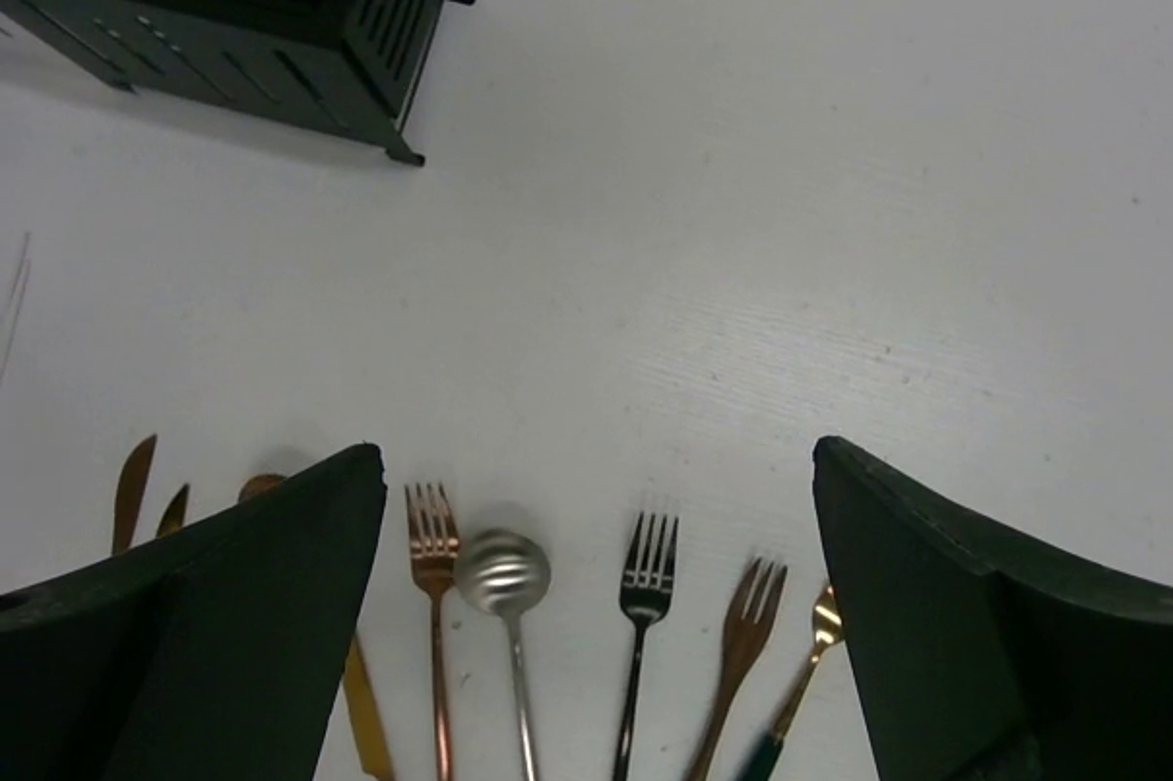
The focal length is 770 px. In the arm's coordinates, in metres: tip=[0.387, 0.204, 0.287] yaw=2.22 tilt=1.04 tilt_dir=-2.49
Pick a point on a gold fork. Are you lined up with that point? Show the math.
Gold fork: pixel (433, 528)
Going straight down, the gripper lands at: (617, 478)
Gap right in the picture ≈ -0.096 m
Gap up in the picture ≈ -0.025 m
Picture right, in the arm's axes = (cos(yaw), sin(yaw)) = (cos(2.22), sin(2.22)) = (-0.605, 0.797)
Picture up, in the arm's axes = (-sin(yaw), cos(yaw)) = (-0.797, -0.605)
Move = gap right × picture right + gap up × picture up = -0.096 × (-0.605, 0.797) + (-0.025) × (-0.797, -0.605) = (0.078, -0.061) m
Goal = tip + move = (0.387, 0.204) + (0.078, -0.061) = (0.465, 0.143) m
Distance to move = √(0.078² + (-0.061)²) = 0.099 m
Lined up (within 0.02 m)? 0.099 ≥ 0.02, so no
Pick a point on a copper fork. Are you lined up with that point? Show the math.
Copper fork: pixel (757, 599)
Going straight down, the gripper lands at: (617, 478)
Gap right in the picture ≈ 0.072 m
Gap up in the picture ≈ -0.064 m
Picture right, in the arm's axes = (cos(yaw), sin(yaw)) = (cos(2.22), sin(2.22)) = (-0.605, 0.797)
Picture up, in the arm's axes = (-sin(yaw), cos(yaw)) = (-0.797, -0.605)
Move = gap right × picture right + gap up × picture up = 0.072 × (-0.605, 0.797) + (-0.064) × (-0.797, -0.605) = (0.007, 0.096) m
Goal = tip + move = (0.387, 0.204) + (0.007, 0.096) = (0.394, 0.300) m
Distance to move = √(0.007² + 0.096²) = 0.096 m
Lined up (within 0.02 m)? 0.096 ≥ 0.02, so no
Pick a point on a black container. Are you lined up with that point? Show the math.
Black container: pixel (285, 4)
Going straight down, the gripper lands at: (617, 478)
Gap right in the picture ≈ -0.126 m
Gap up in the picture ≈ 0.181 m
Picture right, in the arm's axes = (cos(yaw), sin(yaw)) = (cos(2.22), sin(2.22)) = (-0.605, 0.797)
Picture up, in the arm's axes = (-sin(yaw), cos(yaw)) = (-0.797, -0.605)
Move = gap right × picture right + gap up × picture up = -0.126 × (-0.605, 0.797) + 0.181 × (-0.797, -0.605) = (-0.068, -0.210) m
Goal = tip + move = (0.387, 0.204) + (-0.068, -0.210) = (0.319, -0.006) m
Distance to move = √((-0.068)² + (-0.210)²) = 0.221 m
Lined up (within 0.02 m)? 0.221 ≥ 0.02, so no
